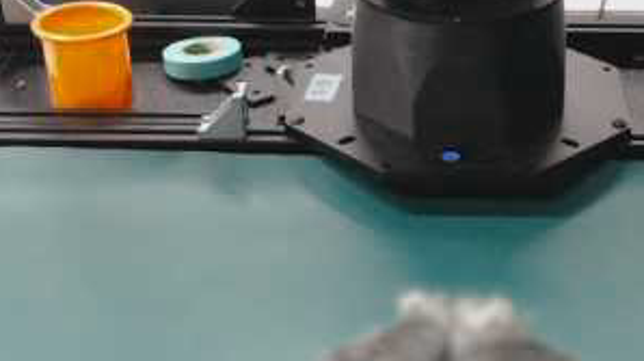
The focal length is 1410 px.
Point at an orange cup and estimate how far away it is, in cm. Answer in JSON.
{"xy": [85, 50], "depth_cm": 84.6}
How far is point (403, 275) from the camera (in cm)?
71.9
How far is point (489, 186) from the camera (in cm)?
77.6
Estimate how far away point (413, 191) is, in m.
0.778
